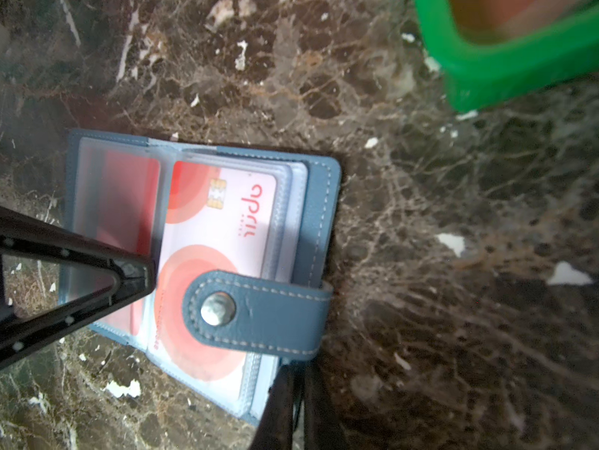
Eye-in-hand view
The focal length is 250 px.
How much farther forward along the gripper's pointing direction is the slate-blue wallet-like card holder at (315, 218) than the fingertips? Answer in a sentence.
The approach depth from the fingertips to the slate-blue wallet-like card holder at (315, 218) is about 23 millimetres.

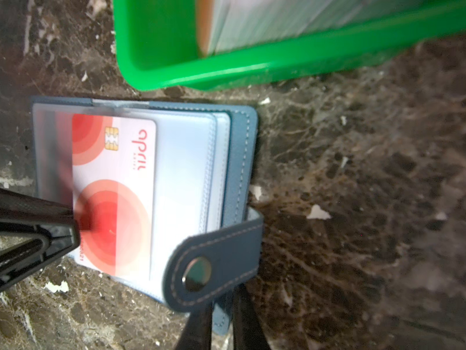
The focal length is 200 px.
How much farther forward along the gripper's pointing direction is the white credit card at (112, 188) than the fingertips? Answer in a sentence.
The approach depth from the fingertips to the white credit card at (112, 188) is about 33 millimetres.

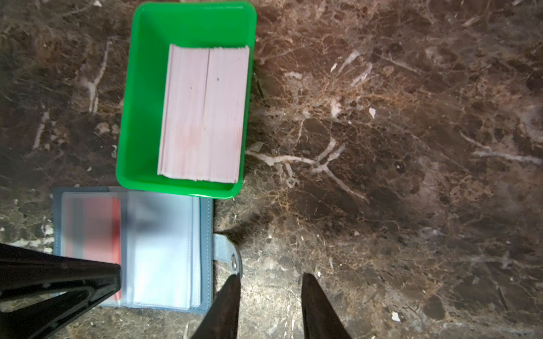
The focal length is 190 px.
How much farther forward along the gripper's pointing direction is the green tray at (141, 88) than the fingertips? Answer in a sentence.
The approach depth from the fingertips to the green tray at (141, 88) is about 99 millimetres.

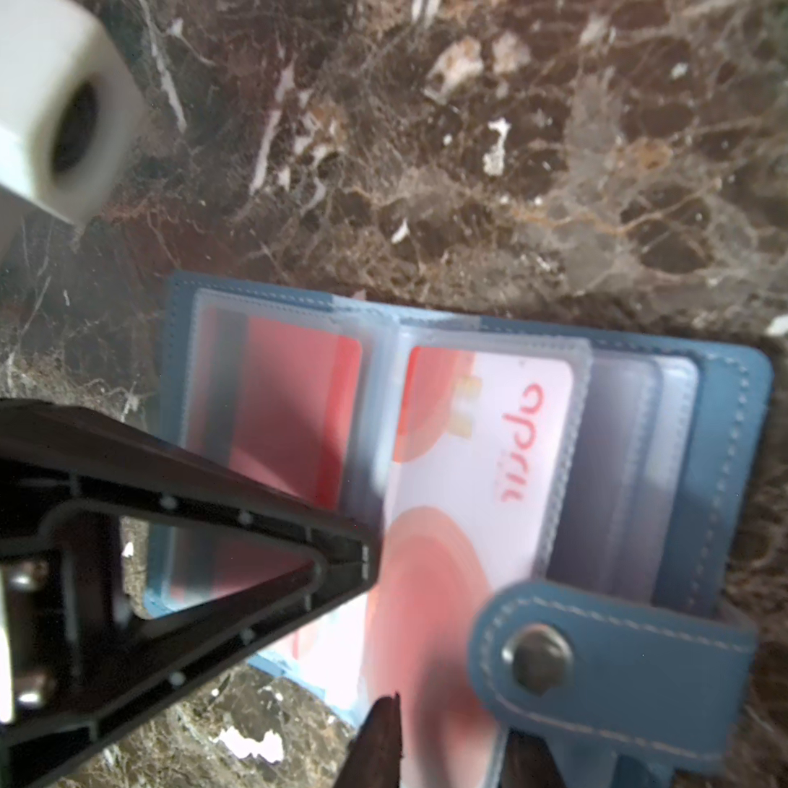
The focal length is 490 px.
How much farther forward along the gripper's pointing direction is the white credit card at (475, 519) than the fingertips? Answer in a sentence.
The approach depth from the fingertips to the white credit card at (475, 519) is about 23 millimetres.

